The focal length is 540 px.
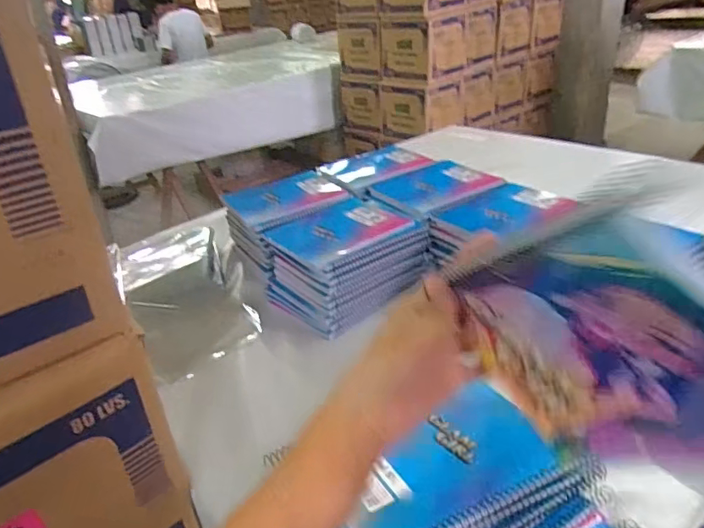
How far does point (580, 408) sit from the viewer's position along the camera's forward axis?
12.95 inches

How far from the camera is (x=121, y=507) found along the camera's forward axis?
60.5cm

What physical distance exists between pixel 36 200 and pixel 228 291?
0.549 metres

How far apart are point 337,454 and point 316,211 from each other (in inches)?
25.29

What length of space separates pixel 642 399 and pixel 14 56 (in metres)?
0.428

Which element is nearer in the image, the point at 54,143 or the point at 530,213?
the point at 54,143

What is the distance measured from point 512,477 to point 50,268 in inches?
15.93

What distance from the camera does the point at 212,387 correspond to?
2.426 feet

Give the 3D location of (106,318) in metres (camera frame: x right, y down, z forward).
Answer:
(-0.210, 0.047, 0.444)

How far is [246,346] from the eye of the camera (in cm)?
79.9

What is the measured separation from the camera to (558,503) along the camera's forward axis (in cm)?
48.6

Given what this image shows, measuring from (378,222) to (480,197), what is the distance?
7.52 inches

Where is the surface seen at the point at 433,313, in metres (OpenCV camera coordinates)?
(0.052, 0.032, 0.350)

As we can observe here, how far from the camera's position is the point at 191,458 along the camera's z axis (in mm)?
612

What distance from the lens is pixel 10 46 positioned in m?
0.338

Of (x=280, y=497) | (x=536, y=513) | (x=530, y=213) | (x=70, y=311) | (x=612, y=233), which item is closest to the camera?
(x=612, y=233)

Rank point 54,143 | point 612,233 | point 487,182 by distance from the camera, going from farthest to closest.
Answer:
point 487,182 → point 54,143 → point 612,233

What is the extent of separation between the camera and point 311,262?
0.792 metres

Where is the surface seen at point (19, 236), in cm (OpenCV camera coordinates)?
(-24.7, -2.0, 38.0)

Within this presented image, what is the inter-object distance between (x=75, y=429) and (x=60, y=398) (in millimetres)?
35

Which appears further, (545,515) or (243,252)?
(243,252)

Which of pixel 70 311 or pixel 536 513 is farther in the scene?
pixel 536 513

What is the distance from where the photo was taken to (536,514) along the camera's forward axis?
47.4 centimetres
